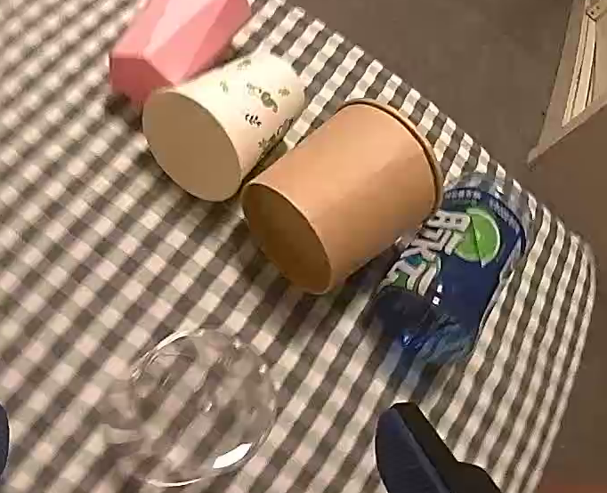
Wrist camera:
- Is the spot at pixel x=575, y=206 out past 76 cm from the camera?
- Yes
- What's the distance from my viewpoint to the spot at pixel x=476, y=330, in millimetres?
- 297 mm
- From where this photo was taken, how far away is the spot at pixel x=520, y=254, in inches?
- 13.1 in
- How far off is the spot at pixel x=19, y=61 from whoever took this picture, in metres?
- 0.317 m
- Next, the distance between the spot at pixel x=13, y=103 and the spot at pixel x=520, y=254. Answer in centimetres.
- 33.4 cm
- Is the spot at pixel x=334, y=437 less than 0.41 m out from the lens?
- Yes
